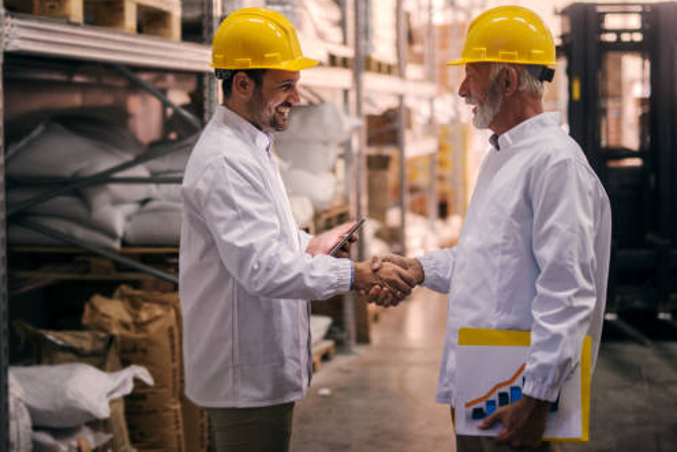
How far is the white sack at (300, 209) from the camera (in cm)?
590.0
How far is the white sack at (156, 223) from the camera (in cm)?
459.8
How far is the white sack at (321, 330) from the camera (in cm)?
630.5
